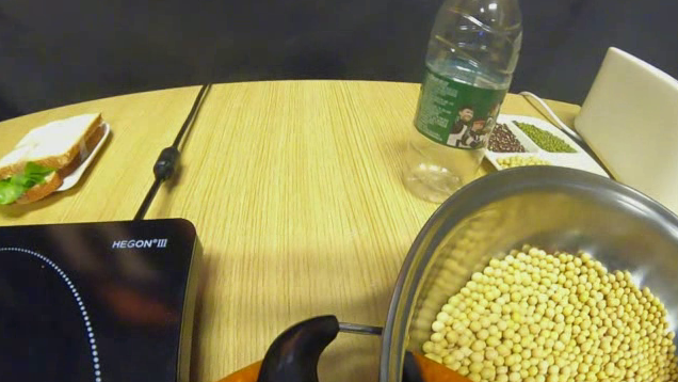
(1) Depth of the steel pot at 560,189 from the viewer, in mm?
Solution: about 185 mm
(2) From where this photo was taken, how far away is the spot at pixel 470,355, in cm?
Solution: about 15.6 cm
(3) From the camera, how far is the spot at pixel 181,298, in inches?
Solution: about 5.5 in
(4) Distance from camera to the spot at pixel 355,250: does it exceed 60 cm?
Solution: no
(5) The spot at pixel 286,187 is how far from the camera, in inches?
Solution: about 10.9 in
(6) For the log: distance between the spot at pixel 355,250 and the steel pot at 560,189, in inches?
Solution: about 5.8 in
